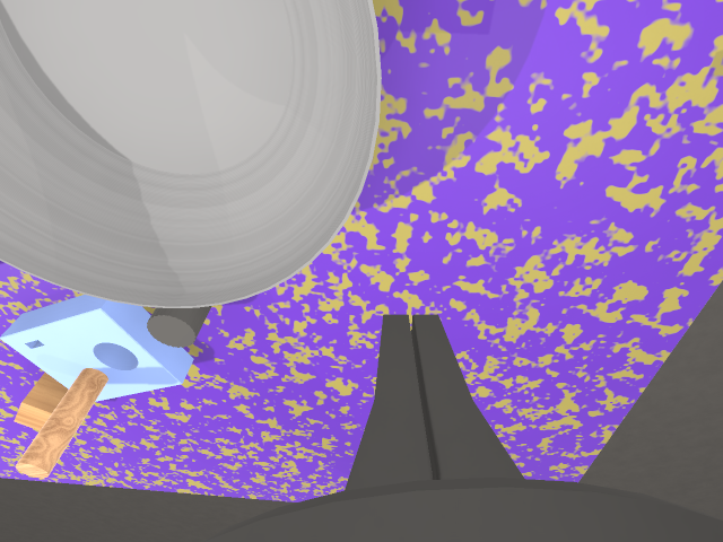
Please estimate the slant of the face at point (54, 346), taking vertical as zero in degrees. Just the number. 90
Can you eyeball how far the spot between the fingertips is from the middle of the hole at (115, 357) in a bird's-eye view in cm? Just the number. 21
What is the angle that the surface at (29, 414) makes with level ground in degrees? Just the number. 0
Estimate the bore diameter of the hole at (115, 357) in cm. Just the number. 3
